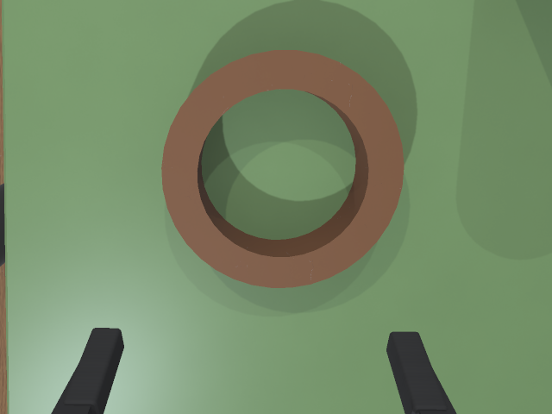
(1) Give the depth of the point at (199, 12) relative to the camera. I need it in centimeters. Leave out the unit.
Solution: 21.1
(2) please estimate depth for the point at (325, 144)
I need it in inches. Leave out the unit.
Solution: 9.1
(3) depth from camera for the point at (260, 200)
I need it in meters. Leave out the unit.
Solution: 0.237
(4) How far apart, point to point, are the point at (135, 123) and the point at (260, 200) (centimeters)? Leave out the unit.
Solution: 7.1
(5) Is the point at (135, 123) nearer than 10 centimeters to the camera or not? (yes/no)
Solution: no
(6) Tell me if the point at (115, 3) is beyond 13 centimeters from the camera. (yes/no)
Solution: yes
